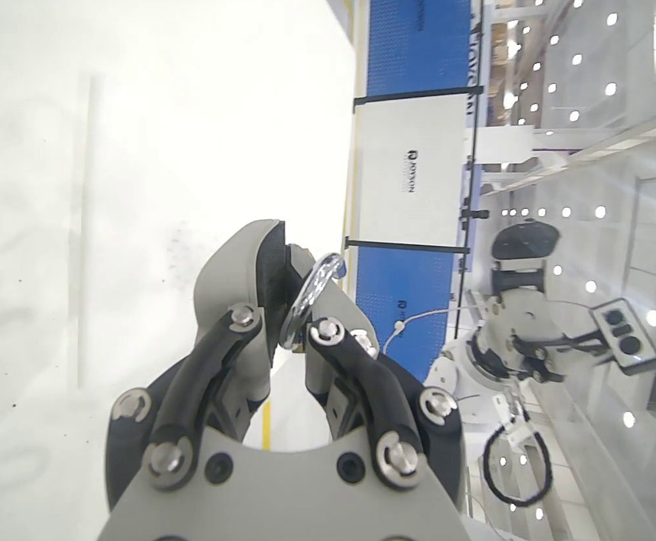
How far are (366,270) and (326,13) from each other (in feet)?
10.418

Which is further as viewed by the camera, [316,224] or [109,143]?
[316,224]

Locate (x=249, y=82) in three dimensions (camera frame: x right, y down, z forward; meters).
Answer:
(-0.082, -0.198, 0.307)

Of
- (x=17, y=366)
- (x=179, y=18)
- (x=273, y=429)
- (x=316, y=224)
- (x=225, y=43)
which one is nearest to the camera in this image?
(x=17, y=366)

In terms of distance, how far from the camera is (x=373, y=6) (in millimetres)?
3018

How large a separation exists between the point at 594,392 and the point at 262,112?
7.309 meters

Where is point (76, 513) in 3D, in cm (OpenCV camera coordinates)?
(-17.6, 17.3, 19.6)

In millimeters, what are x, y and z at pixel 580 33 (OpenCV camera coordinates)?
(4417, -4093, 5230)

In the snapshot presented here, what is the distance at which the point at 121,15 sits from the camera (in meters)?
0.168

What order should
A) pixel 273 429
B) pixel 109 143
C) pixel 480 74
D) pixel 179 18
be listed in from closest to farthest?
pixel 109 143
pixel 179 18
pixel 273 429
pixel 480 74

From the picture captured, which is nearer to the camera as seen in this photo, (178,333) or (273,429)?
(178,333)

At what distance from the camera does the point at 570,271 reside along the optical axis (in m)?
6.700

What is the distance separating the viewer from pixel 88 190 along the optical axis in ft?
0.557

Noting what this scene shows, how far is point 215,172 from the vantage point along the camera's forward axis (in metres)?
0.278

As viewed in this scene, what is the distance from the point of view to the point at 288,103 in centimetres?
39.7

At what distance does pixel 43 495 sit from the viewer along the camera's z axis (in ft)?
0.559

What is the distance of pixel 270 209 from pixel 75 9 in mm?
265

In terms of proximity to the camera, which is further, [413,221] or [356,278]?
[356,278]

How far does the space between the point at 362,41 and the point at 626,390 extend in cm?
614.7

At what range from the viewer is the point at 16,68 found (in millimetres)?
124

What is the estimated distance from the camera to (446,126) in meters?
3.038

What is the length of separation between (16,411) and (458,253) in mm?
3431

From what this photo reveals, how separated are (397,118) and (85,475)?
11.593 feet
